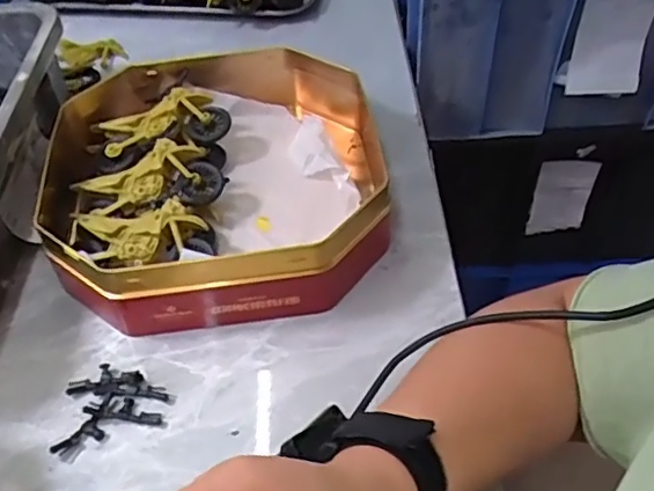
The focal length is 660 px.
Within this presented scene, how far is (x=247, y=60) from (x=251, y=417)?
0.326 m

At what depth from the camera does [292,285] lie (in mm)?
451

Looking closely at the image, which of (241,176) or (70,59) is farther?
(70,59)

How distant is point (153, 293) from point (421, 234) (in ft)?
0.693

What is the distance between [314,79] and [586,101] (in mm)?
310

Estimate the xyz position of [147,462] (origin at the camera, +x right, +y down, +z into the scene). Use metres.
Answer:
(-0.109, 0.132, 0.404)

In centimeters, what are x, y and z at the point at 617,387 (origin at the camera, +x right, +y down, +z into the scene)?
(15.1, 7.4, 34.7)

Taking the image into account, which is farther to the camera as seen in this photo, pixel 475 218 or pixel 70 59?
pixel 475 218

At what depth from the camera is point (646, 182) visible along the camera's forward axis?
2.689ft

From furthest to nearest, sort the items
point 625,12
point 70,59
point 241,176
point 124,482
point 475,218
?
point 475,218 > point 70,59 > point 625,12 > point 241,176 > point 124,482

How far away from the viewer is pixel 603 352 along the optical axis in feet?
1.160

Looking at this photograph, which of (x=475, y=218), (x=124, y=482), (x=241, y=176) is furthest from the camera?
(x=475, y=218)

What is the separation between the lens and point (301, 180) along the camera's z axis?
564 millimetres

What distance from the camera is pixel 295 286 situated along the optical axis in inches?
17.79

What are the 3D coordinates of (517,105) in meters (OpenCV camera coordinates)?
(0.204, -0.149, 0.710)

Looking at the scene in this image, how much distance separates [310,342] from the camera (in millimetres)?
459

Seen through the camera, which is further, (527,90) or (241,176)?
(527,90)

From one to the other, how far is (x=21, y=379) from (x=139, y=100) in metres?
0.269

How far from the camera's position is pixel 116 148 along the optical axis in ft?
1.808

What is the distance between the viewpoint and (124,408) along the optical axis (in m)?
0.428

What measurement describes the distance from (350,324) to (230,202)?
0.524ft

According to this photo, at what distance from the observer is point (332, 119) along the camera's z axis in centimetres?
62.4

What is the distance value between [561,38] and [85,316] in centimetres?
50.8
